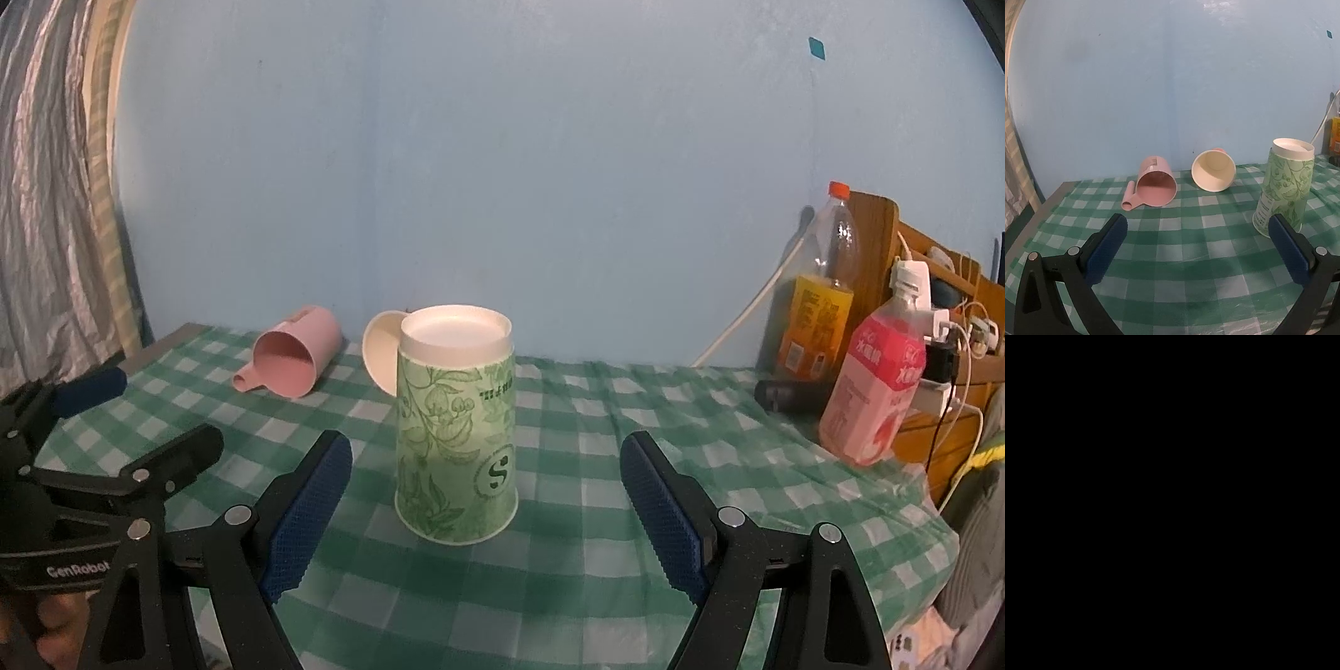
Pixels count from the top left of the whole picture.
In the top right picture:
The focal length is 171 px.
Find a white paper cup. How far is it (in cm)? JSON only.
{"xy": [1213, 170], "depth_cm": 38.3}
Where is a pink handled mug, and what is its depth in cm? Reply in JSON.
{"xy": [1154, 184], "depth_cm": 36.5}
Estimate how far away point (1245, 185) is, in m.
0.362
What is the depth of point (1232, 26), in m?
0.322
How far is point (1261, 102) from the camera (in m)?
0.413
